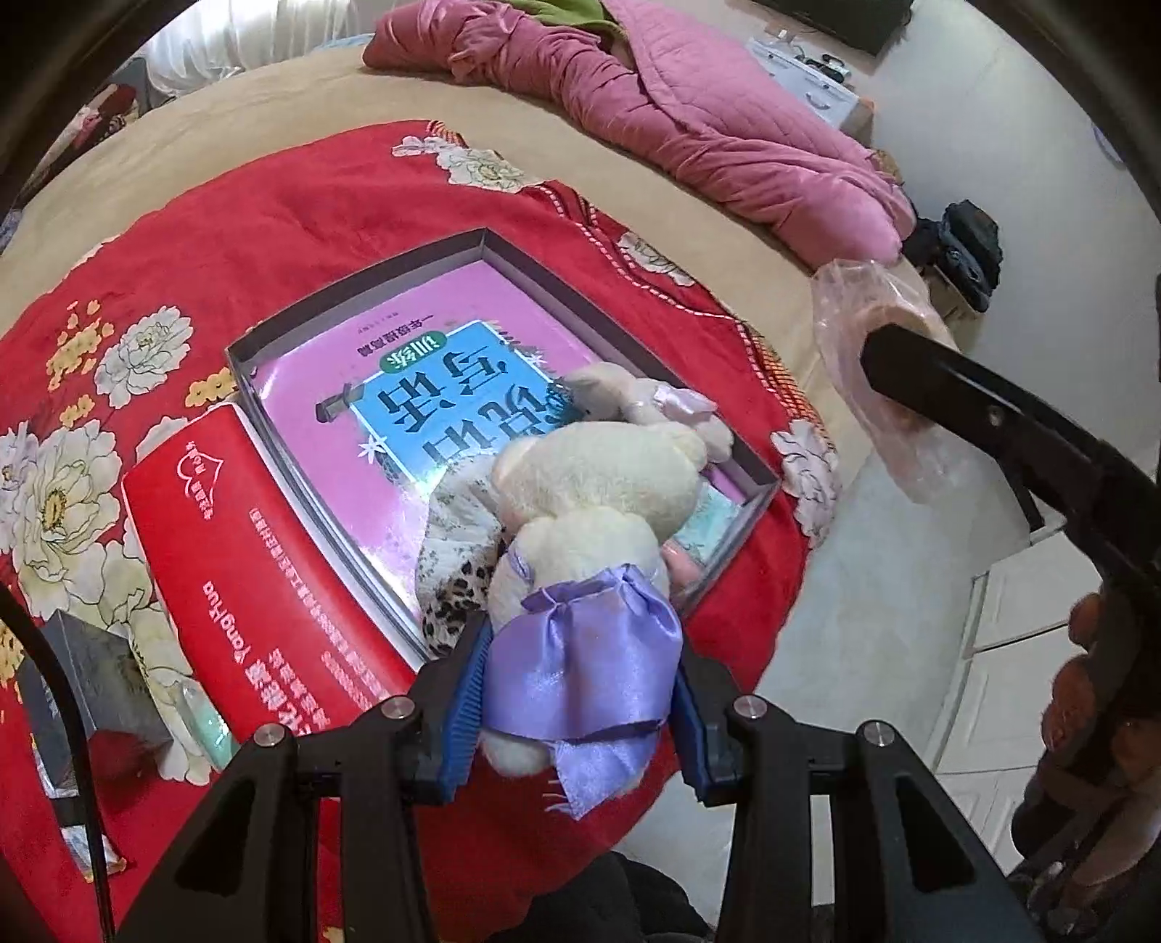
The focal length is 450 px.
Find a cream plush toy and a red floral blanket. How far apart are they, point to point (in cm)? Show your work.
Cream plush toy: at (602, 387), depth ≈ 25.1 cm
Red floral blanket: at (227, 273), depth ≈ 26.0 cm
Gap across the image ≈ 35.0 cm
Depth gap = 26.0 − 25.1 = 0.9 cm
Distance = √(gap across the image² + depth gap²) = √(35.0² + 0.9²) = 35.0 cm
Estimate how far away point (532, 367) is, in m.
0.290
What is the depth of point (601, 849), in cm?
21.0
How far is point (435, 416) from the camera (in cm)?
25.6
